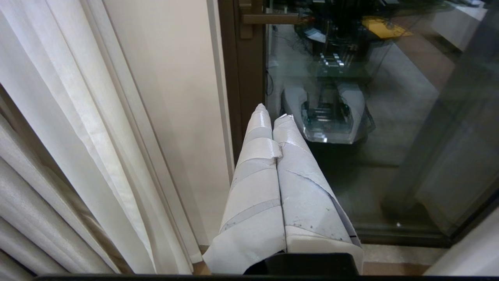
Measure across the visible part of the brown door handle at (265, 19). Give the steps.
True span ≈ 12.6 cm
Opposite edges: (240, 19), (298, 19)
Span in pixels = 298 - 240 = 58 px
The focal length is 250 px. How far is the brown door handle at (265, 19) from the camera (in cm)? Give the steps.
Depth = focal length × true span / span in pixels = 250 × 12.6 / 58 = 54.3 cm
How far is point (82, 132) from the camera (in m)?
0.480
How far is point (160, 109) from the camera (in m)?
0.637
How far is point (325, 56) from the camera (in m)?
0.632
